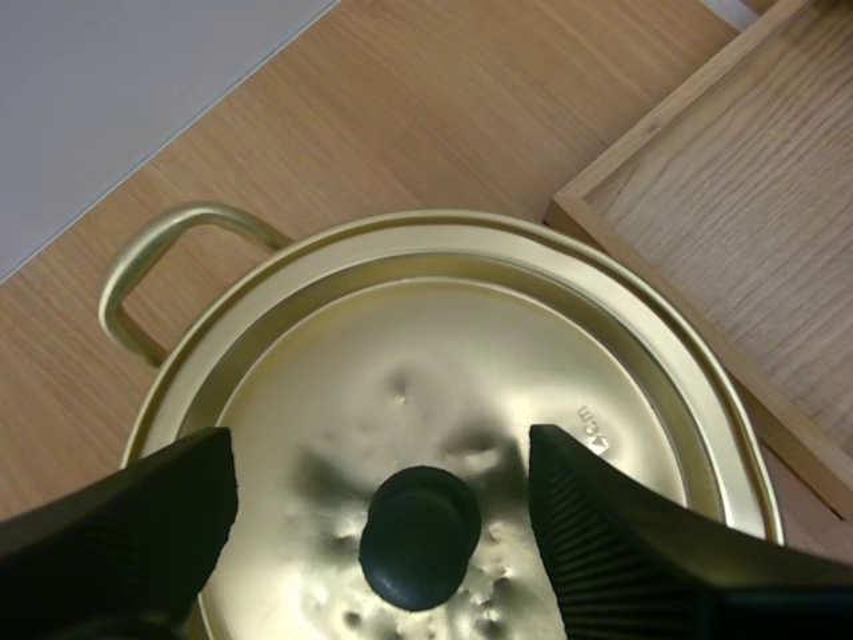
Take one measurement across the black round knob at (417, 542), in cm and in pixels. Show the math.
Real size ~ 3.2 cm
Endpoints: (396, 607), (442, 469)
Size in pixels = sqrt((442 - 396)**2 + (607 - 469)**2) = 145 px
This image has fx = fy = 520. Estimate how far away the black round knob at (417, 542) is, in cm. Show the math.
Depth = focal length * real size / size in pixels = 520 * 3.2 / 145 = 11.5 cm
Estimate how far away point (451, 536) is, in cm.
10.6
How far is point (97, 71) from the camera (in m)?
0.25
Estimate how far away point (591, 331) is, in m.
0.14
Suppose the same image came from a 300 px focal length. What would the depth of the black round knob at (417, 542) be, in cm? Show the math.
Depth = focal length * real size / size in pixels = 300 * 3.2 / 145 = 6.6 cm
